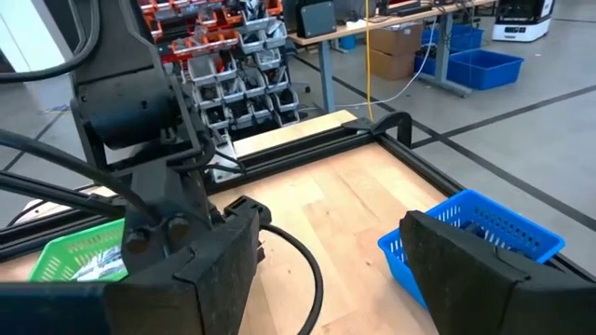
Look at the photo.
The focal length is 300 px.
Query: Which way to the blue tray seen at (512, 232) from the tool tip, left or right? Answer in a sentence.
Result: For alignment with the blue tray seen at (512, 232), the direction of travel is right.
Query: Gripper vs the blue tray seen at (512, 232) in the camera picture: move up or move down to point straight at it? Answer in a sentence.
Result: Pointing the TCP at the blue tray seen at (512, 232) means moving it in the image down.
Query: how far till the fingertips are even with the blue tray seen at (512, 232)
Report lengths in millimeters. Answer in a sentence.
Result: Ignoring sideways offset, the blue tray seen at (512, 232) is ahead of the fingertips along the approach axis by 203 millimeters.
